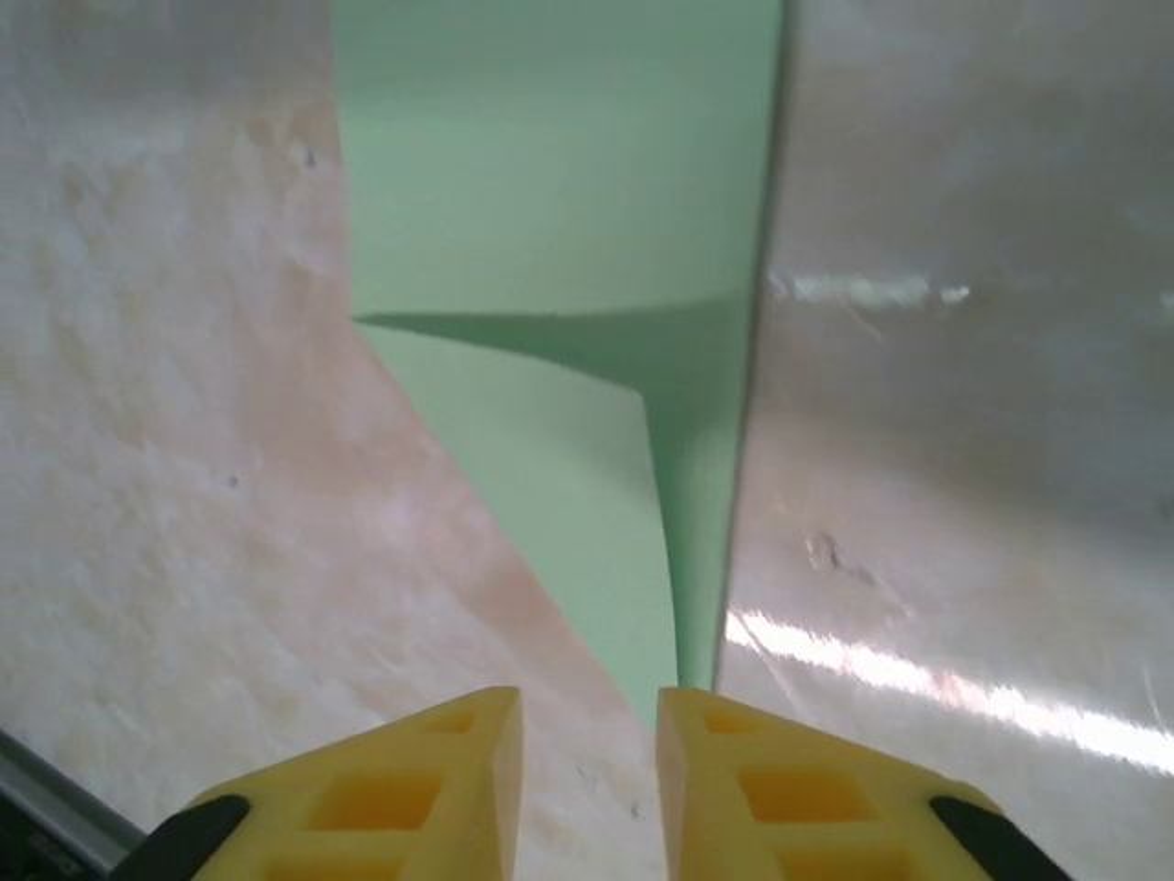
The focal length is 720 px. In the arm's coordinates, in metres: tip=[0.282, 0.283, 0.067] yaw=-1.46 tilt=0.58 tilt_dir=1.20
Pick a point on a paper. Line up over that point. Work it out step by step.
Paper: at (551, 200)
Going straight down, the gripper lands at: (738, 576)
Error right in the image ≈ -0.040 m
Error up in the image ≈ 0.074 m
Image right, in the arm's axes = (cos(yaw), sin(yaw)) = (cos(-1.46), sin(-1.46)) = (0.111, -0.994)
Image up, in the arm's axes = (-sin(yaw), cos(yaw)) = (0.994, 0.111)
Move = error right × image right + error up × image up = -0.040 × (0.111, -0.994) + 0.074 × (0.994, 0.111) = (0.069, 0.048) m
New position = tip + move = (0.282, 0.283) + (0.069, 0.048) = (0.351, 0.331) m
Length of the move = √(0.069² + 0.048²) = 0.084 m
Lined up before the move (within 0.02 m)? 0.084 ≥ 0.02, so no
